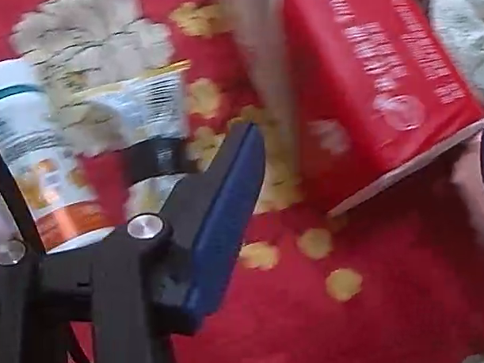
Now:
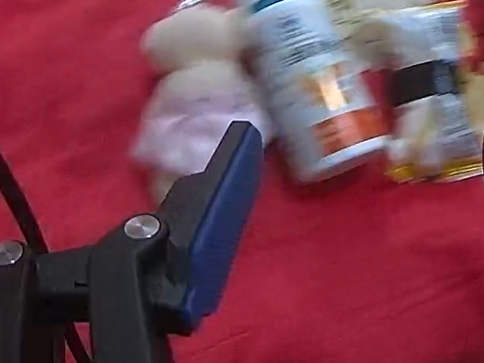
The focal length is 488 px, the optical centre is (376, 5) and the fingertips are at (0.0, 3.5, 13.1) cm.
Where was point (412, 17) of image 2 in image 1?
[128, 91]
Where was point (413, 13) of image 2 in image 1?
[131, 86]
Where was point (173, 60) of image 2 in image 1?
out of view
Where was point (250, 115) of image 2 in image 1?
out of view
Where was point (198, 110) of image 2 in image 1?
out of view
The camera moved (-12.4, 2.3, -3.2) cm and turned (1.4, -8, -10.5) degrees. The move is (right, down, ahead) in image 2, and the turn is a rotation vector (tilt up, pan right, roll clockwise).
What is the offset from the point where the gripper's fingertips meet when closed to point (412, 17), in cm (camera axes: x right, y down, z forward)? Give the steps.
Same point in image 1: (128, 91)
Lens distortion: too large to triangulate
Depth by eye: about 27.2 cm
Right of the camera = (x - centre x) * depth / focal length = (412 - 376) * 27.2 / 488 = 2.0 cm
Down from the camera = (y - centre y) * depth / focal length = (17 - 5) * 27.2 / 488 = 0.7 cm
Offset = (right, down, depth) - fingertips = (2.0, 0.7, 27.2) - (0.0, 3.5, 13.1) = (2.0, -2.8, 14.1) cm
Between the fingers? no
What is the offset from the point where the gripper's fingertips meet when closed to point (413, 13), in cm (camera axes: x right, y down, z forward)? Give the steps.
Same point in image 1: (131, 86)
Lens distortion: too large to triangulate
Depth by eye: about 27.4 cm
Right of the camera = (x - centre x) * depth / focal length = (413 - 376) * 27.4 / 488 = 2.1 cm
Down from the camera = (y - centre y) * depth / focal length = (13 - 5) * 27.4 / 488 = 0.4 cm
Offset = (right, down, depth) - fingertips = (2.1, 0.4, 27.4) - (0.0, 3.5, 13.1) = (2.1, -3.1, 14.3) cm
Between the fingers? no
